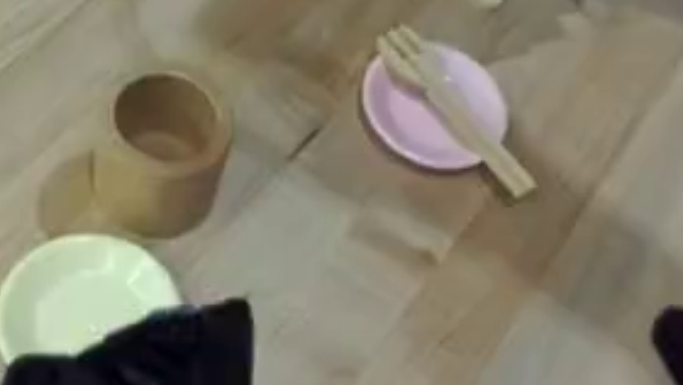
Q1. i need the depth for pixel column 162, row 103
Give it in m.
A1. 0.397 metres

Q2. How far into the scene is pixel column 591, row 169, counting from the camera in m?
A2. 0.499 metres

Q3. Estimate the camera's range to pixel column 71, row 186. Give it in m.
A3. 0.410 metres

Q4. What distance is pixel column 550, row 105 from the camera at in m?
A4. 0.514 metres

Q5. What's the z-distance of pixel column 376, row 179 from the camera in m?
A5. 0.458 metres

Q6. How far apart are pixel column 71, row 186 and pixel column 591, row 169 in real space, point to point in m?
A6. 0.276 metres

